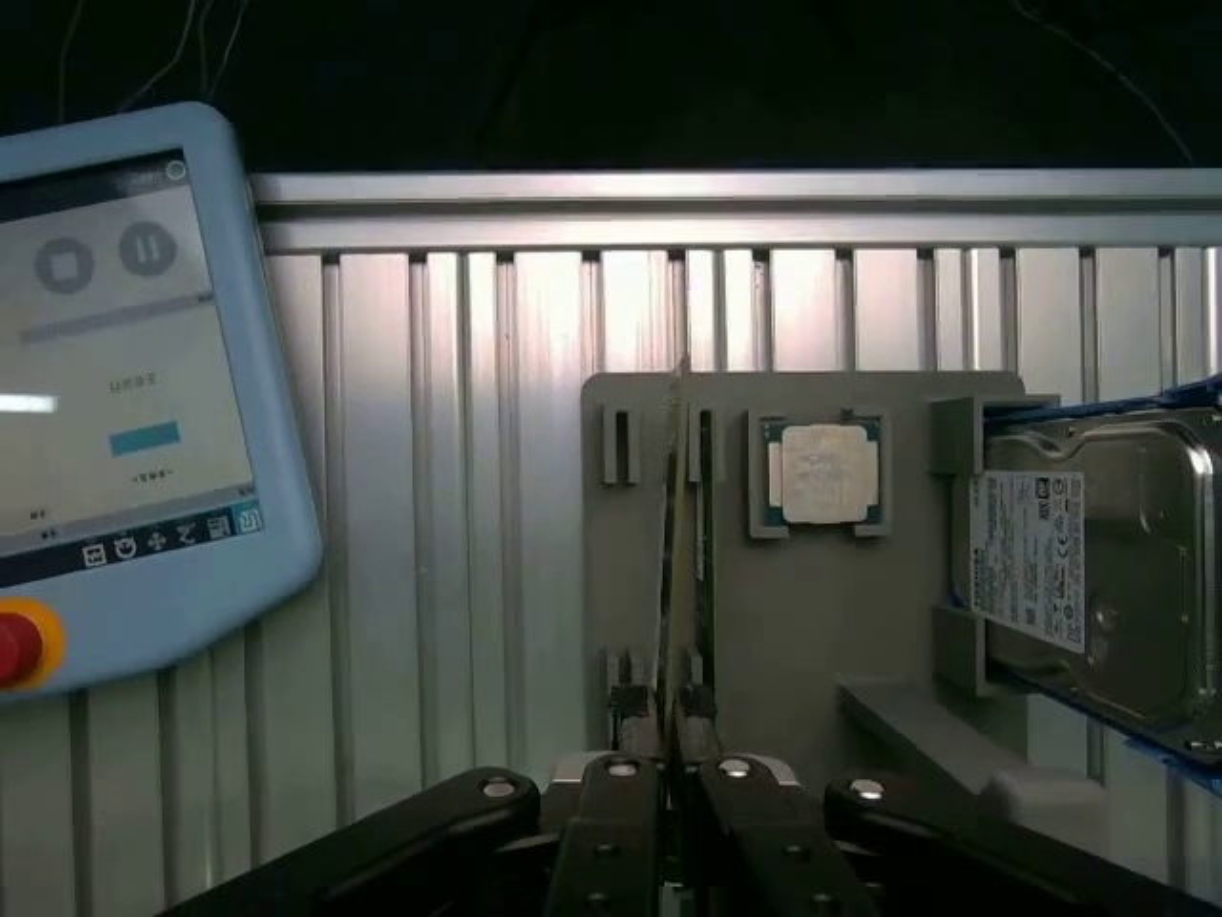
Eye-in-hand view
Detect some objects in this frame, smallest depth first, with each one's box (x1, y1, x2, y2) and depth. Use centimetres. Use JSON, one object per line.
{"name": "silver hard drive", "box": [953, 409, 1222, 764], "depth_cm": 22.6}
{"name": "light blue tablet controller", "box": [0, 105, 321, 703], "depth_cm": 30.9}

